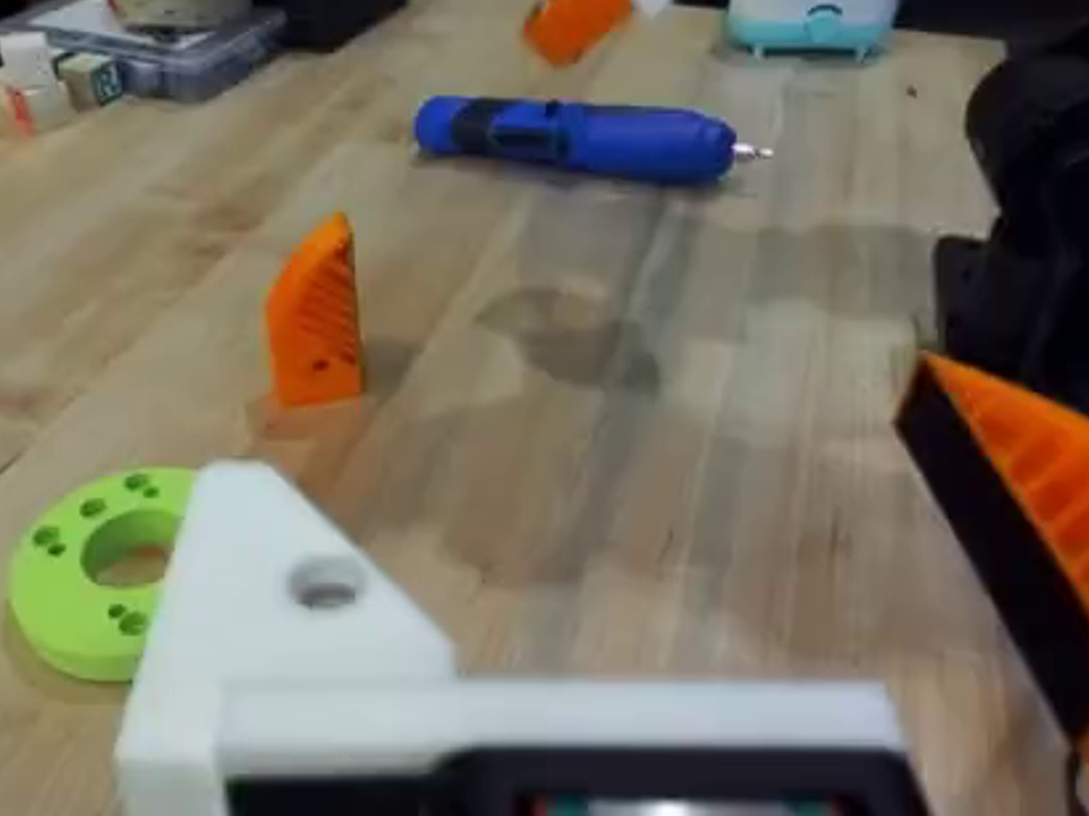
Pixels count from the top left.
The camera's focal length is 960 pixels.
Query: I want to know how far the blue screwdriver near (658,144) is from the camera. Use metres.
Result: 0.594
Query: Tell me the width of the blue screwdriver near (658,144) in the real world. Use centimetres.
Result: 4.0
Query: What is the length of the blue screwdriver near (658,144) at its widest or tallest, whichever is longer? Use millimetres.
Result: 241
